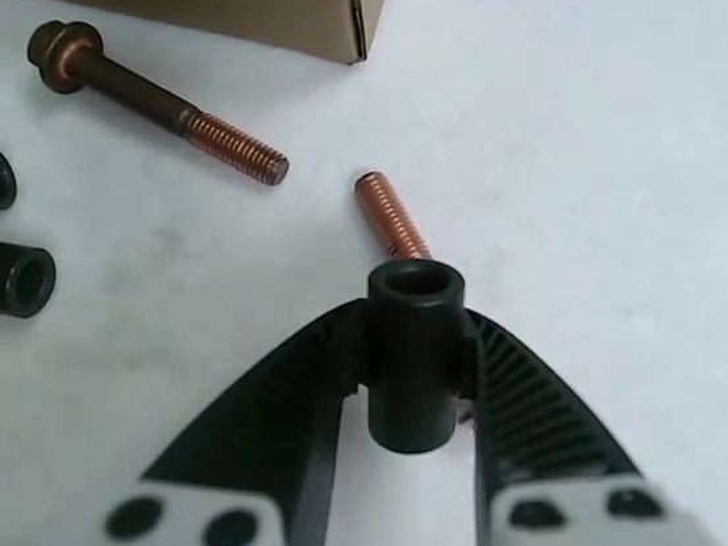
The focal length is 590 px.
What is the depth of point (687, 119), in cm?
17.1
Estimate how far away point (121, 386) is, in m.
0.151
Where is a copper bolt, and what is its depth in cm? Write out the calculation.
Location: (66, 51)
Opposite edges: (32, 38), (288, 166)
Span in the image = sqrt((288 - 32)**2 + (166 - 38)**2) = 286 px
Physical span ~ 7.4 cm
Depth = focal length * physical span / span in the image = 590 * 7.4 / 286 = 15.3 cm
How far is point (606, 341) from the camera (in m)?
0.156
